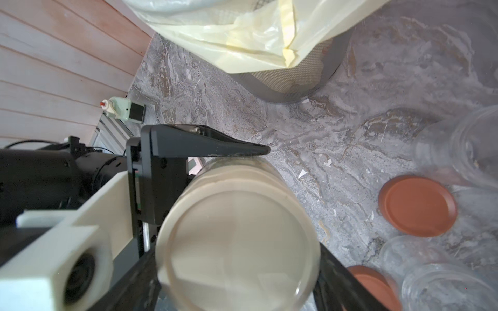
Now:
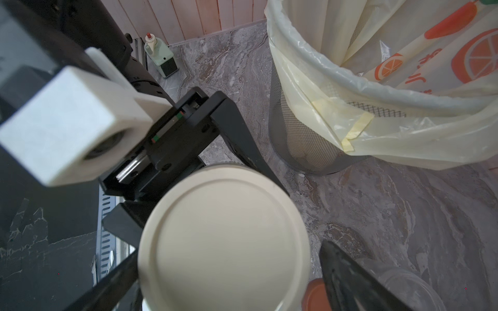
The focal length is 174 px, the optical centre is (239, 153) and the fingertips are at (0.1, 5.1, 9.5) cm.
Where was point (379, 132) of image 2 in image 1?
[308, 7]
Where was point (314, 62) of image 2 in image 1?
[178, 8]
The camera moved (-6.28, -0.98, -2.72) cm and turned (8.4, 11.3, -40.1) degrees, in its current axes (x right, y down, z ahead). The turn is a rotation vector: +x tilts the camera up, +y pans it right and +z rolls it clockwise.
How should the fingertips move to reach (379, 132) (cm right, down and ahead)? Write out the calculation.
Same point in image 1: (308, 7)
Lens distortion: small, but non-square pixels can throw off triangulation
Depth ≈ 15.1 cm
Right of the camera ≈ 12.3 cm
Down from the camera ≈ -1.7 cm
Offset = (right, down, depth) − fingertips = (12.3, -1.7, 15.1) − (0.1, 5.1, 9.5) = (12.2, -6.8, 5.6) cm
Between the fingers? no
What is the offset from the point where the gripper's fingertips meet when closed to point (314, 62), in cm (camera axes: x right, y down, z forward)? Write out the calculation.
Same point in image 1: (178, 8)
Lens distortion: small
Corrected for the turn = (178, 8) rotated by (-8.4, -11.3, 40.1) degrees = (244, 27)
Disparity in x = 244 − 314 = -70 px
Pixels from centre = 244 − 239 = 5 px
Depth = (focal length × move right − pixels from centre × move ahead) ÷ disparity = (174 × (-6.28) − 5 × (-2.72)) ÷ (-70) = (-1092.72 − (-13.6)) ÷ (-70) = -1079.12 ÷ (-70) = 15.4 cm
Right of the camera ≈ 6.7 cm
Down from the camera ≈ -7.5 cm
Offset = (right, down, depth) − fingertips = (6.7, -7.5, 15.4) − (0.1, 5.1, 9.5) = (6.6, -12.6, 5.9) cm
Between the fingers? no
